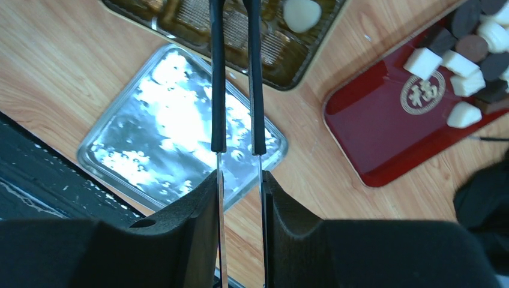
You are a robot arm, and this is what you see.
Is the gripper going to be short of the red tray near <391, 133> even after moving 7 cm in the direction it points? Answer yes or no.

Yes.

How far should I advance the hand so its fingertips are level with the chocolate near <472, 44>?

18 cm.

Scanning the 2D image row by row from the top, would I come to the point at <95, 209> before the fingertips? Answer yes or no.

No.

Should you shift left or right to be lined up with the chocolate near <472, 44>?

Right.

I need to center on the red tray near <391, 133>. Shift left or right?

Right.

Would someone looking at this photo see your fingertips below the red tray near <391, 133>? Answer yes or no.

Yes.

